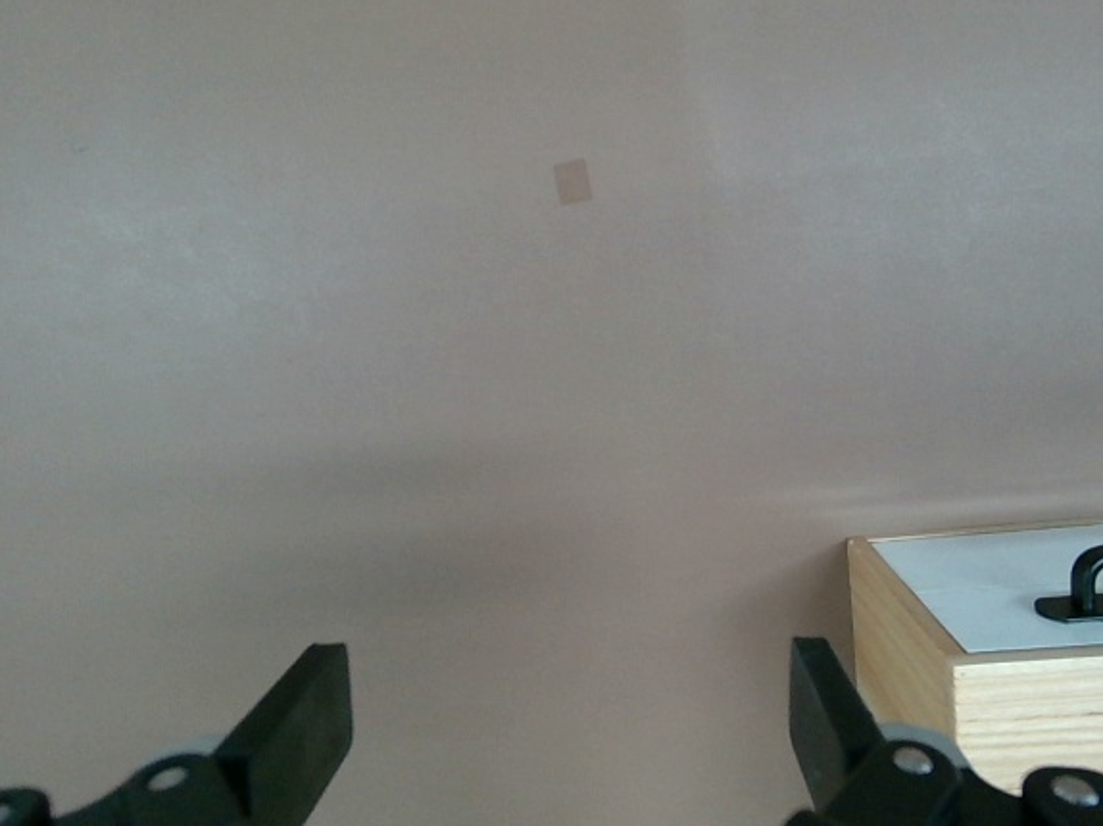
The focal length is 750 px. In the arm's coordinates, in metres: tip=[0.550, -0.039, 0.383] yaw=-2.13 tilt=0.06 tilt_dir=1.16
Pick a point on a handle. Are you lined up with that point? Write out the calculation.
Handle: pixel (1086, 604)
Spot straight below the gripper: (637, 405)
Gap right in the picture ≈ 0.238 m
Gap up in the picture ≈ -0.085 m
Picture right, in the arm's axes = (cos(yaw), sin(yaw)) = (cos(-2.13), sin(-2.13)) = (-0.531, -0.848)
Picture up, in the arm's axes = (-sin(yaw), cos(yaw)) = (0.848, -0.531)
Move = gap right × picture right + gap up × picture up = 0.238 × (-0.531, -0.848) + (-0.085) × (0.848, -0.531) = (-0.198, -0.157) m
New position = tip + move = (0.550, -0.039) + (-0.198, -0.157) = (0.352, -0.196) m
Length of the move = √((-0.198)² + (-0.157)²) = 0.253 m
Lined up (within 0.02 m)? 0.253 ≥ 0.02, so no
